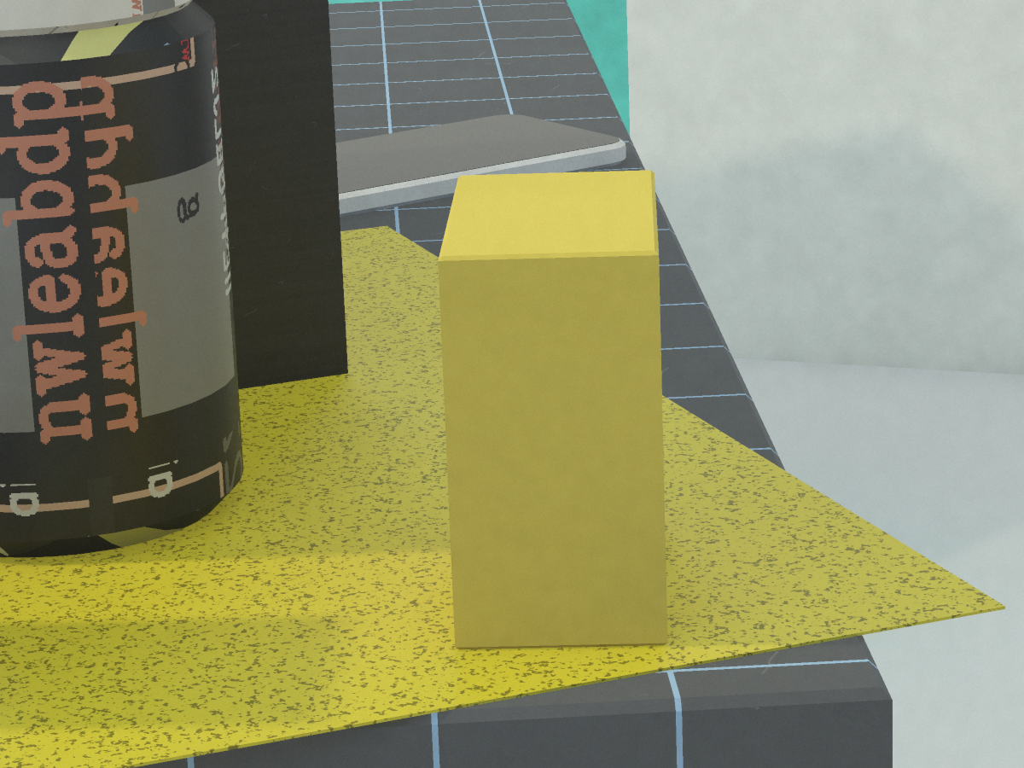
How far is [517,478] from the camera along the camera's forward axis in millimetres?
605

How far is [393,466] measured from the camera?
2.422 ft

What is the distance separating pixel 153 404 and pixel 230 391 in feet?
0.100

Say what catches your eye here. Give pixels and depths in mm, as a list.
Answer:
- box [554,410]: 601 mm

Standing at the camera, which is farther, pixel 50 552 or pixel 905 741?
pixel 905 741

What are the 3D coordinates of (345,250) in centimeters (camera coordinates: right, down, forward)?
(-5.4, -4.3, 96.0)

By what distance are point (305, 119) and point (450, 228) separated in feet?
0.624

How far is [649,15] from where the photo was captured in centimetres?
405.6

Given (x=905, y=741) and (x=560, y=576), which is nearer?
(x=560, y=576)

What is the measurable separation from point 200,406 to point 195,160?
0.057 metres

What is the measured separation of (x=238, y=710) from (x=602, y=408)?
9.4 cm

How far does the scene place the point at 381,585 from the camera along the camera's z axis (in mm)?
655

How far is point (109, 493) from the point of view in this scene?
675mm

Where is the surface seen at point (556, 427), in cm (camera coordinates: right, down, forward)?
(0.9, 0.9, 60.2)

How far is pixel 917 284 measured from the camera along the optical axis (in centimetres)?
403.7

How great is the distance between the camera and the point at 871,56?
3971 mm

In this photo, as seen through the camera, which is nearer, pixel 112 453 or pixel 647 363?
pixel 647 363

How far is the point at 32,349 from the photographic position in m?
0.662
